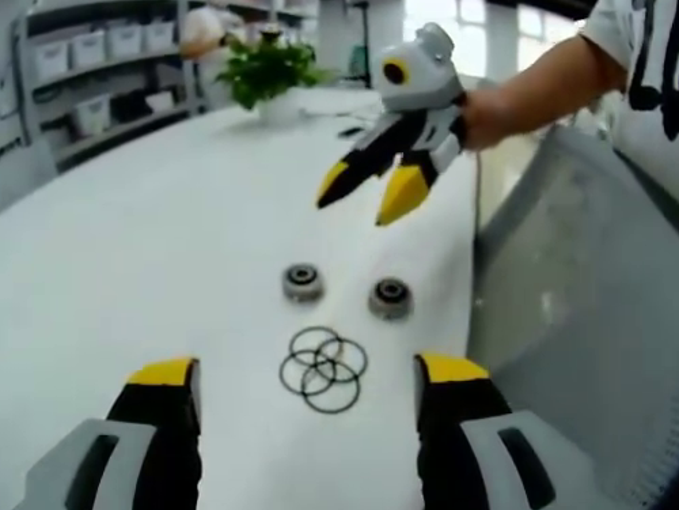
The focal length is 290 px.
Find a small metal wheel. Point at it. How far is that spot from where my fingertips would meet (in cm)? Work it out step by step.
Where the fingertips would meet: pixel (310, 360), depth ≈ 11.6 cm
Small metal wheel: pixel (302, 279), depth ≈ 27.3 cm
Ahead = object depth - fingertip depth = 27.3 - 11.6 = 15.7 cm
Right of the fingertips ≈ -0.3 cm
Down from the fingertips ≈ -0.6 cm
Straight-line distance = √(ahead² + right² + down²) = √(15.7² + (-0.3)² + (-0.6)²) = 15.7 cm
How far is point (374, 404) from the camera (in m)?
0.177
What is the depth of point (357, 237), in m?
0.358
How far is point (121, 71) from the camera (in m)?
2.039
